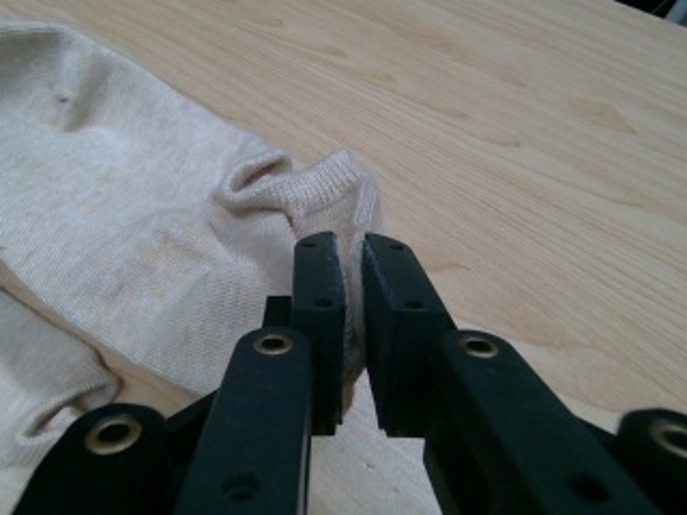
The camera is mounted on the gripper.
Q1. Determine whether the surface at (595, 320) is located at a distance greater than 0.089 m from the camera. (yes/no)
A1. yes

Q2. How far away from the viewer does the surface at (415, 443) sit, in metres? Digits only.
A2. 0.149

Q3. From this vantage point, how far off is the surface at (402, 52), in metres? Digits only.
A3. 0.295

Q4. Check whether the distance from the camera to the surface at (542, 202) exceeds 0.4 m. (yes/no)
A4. no

